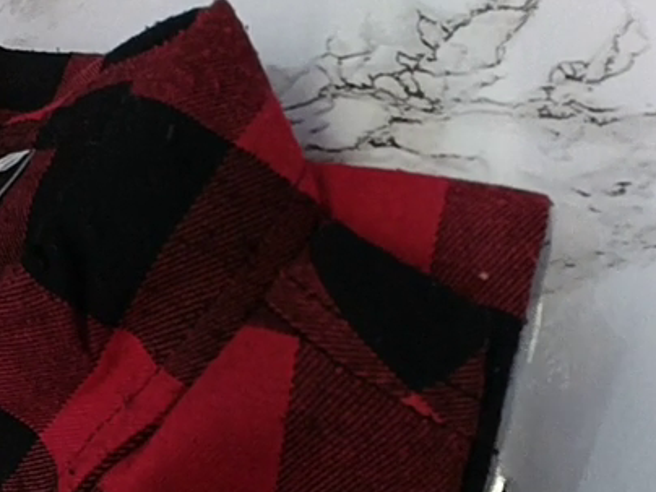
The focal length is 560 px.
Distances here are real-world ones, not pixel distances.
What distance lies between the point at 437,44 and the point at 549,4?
1.18 inches

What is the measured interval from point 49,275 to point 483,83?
9.9 cm

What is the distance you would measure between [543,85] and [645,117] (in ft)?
0.079

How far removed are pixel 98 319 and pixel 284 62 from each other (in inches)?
3.32

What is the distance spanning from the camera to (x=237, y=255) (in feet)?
0.309

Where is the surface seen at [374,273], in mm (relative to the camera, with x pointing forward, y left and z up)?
(83, -7, -4)

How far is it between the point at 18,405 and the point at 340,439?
6.9cm

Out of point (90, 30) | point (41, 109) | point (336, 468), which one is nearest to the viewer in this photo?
point (336, 468)

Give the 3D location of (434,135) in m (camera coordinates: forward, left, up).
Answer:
(0.122, -0.024, 0.025)

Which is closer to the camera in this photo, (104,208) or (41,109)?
(104,208)

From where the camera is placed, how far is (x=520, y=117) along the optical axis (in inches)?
4.55

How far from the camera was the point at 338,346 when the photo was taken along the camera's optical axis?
0.079 meters

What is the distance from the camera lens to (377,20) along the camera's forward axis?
13.6 cm

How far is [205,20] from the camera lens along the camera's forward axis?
0.343 ft

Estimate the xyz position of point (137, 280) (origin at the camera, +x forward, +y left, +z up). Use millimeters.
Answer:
(94, 33, -6)

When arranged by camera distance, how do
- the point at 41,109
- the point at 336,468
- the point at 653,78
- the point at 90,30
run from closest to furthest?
the point at 336,468
the point at 653,78
the point at 41,109
the point at 90,30

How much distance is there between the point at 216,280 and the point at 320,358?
0.025 metres

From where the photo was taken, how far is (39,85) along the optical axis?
0.535 ft

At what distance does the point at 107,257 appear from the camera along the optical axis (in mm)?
93

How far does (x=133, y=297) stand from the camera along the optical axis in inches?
3.70

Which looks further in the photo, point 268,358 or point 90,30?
point 90,30

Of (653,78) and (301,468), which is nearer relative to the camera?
(301,468)

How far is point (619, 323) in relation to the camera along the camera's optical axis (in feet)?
0.320
